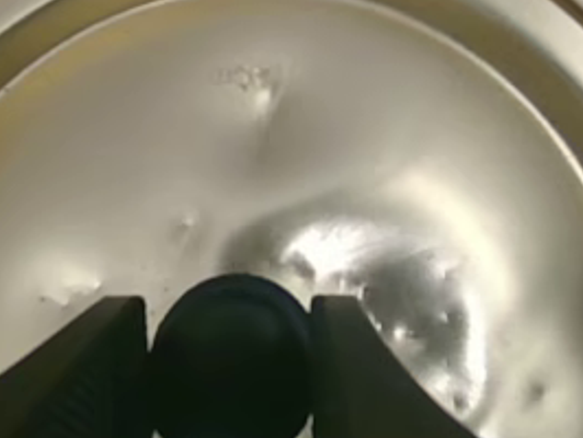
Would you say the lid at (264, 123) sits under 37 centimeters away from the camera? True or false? true
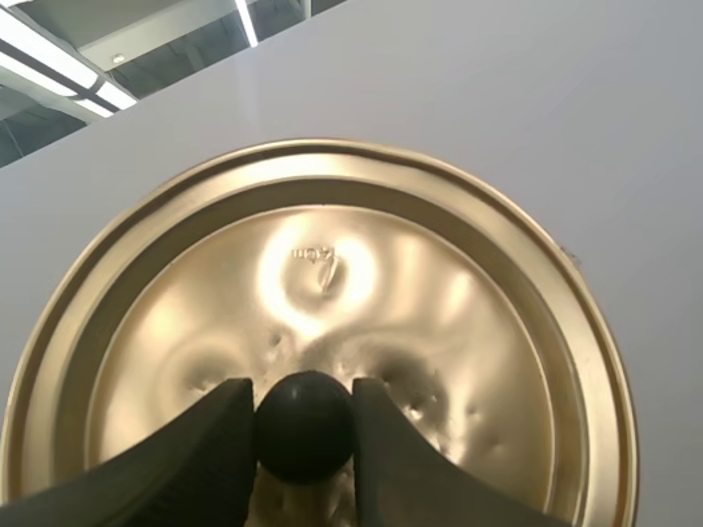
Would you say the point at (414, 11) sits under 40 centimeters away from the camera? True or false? true
